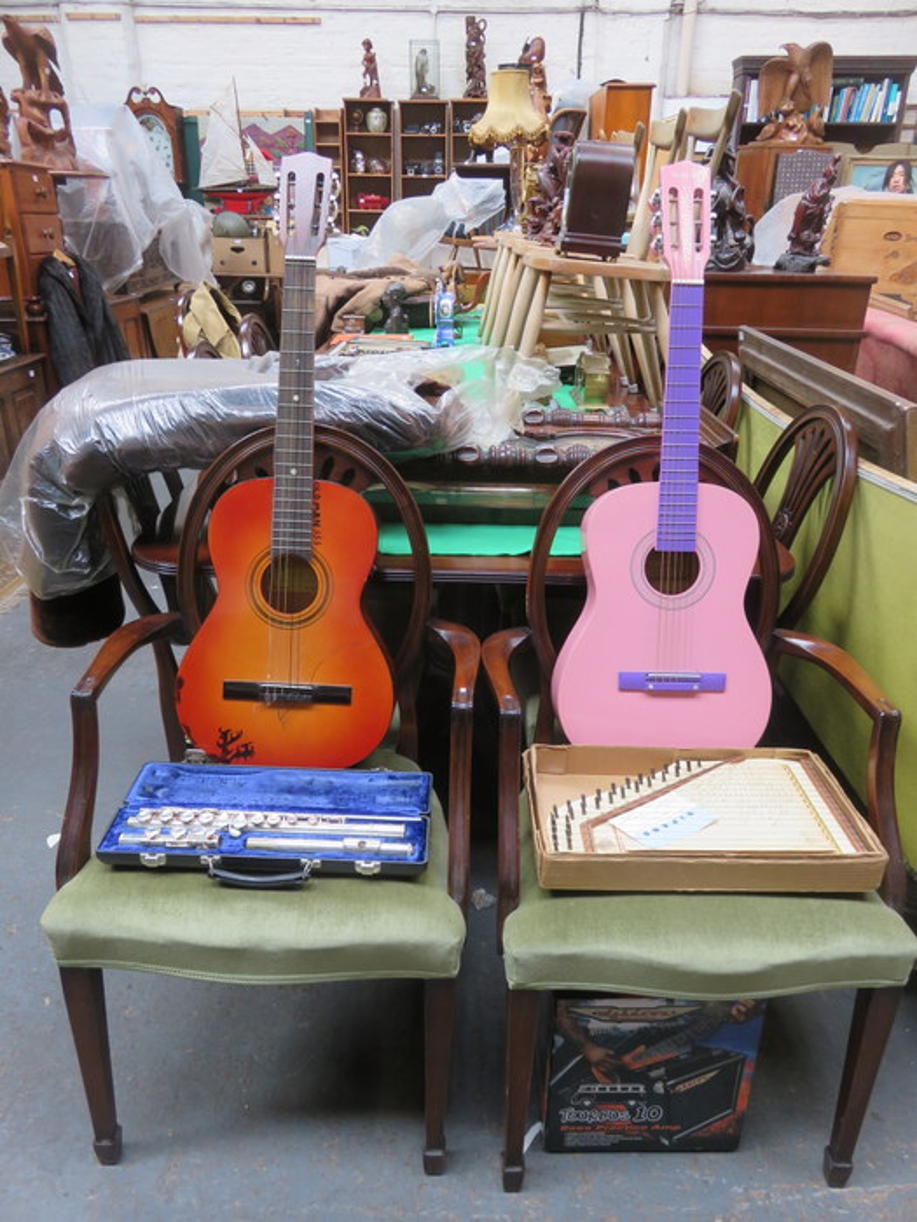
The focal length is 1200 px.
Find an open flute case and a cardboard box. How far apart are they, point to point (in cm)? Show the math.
Open flute case: pixel (271, 823), depth ≈ 173.5 cm
Cardboard box: pixel (696, 823), depth ≈ 169.5 cm
Difference in the image plane ≈ 60.7 cm
Depth difference = 173.5 − 169.5 = 4.0 cm
Straight-line distance = √(difference in the image plane² + depth difference²) = √(60.7² + 4.0²) = 60.8 cm
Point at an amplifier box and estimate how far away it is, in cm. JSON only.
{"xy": [648, 1072], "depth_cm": 177.2}
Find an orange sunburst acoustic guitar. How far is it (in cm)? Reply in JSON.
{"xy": [292, 568], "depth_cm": 194.1}
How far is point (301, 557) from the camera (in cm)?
192.7
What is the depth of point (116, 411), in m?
1.957
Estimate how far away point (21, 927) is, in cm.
224.6
